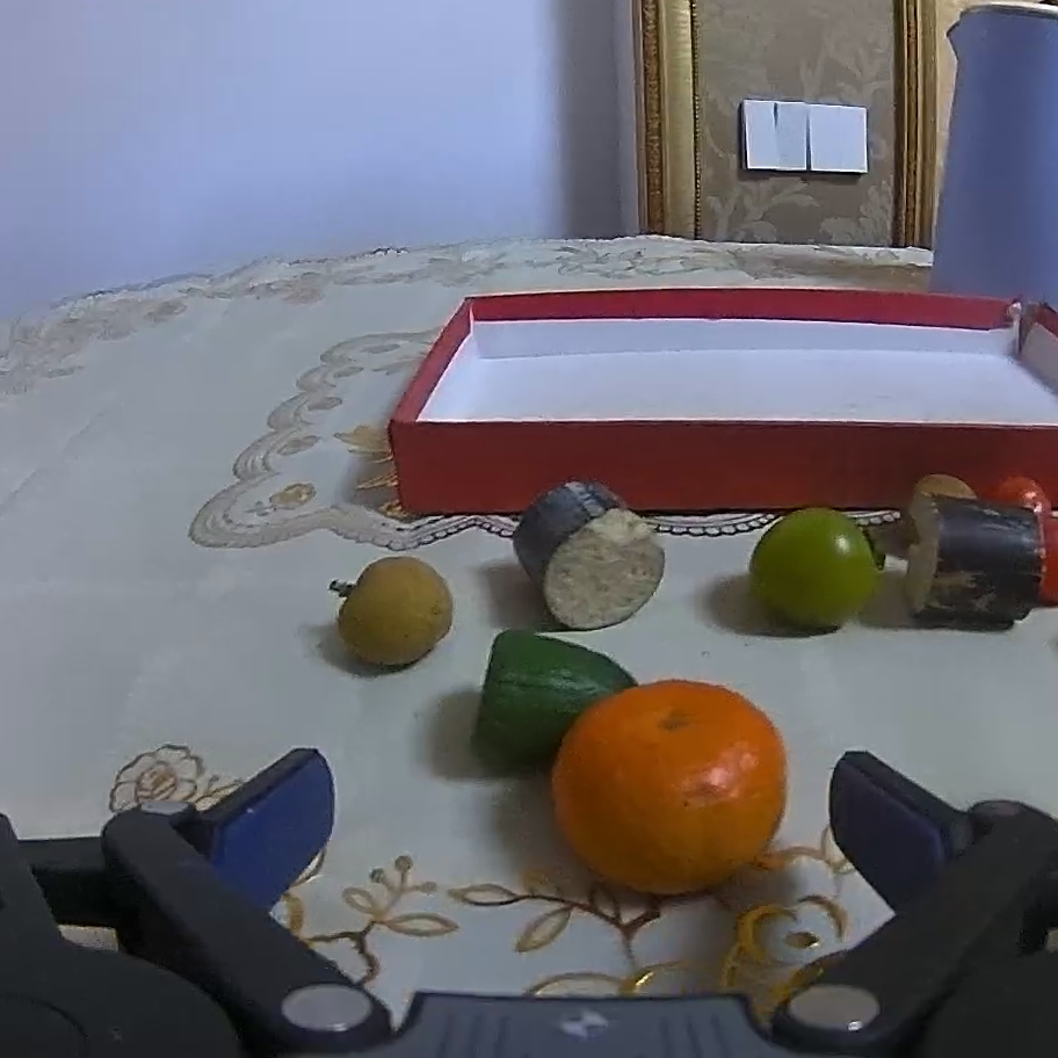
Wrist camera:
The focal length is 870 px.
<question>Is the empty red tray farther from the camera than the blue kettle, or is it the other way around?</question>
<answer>the blue kettle</answer>
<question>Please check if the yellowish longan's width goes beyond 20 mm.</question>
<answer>yes</answer>
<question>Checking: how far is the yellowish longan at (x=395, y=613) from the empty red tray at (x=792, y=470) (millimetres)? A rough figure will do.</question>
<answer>144 mm</answer>
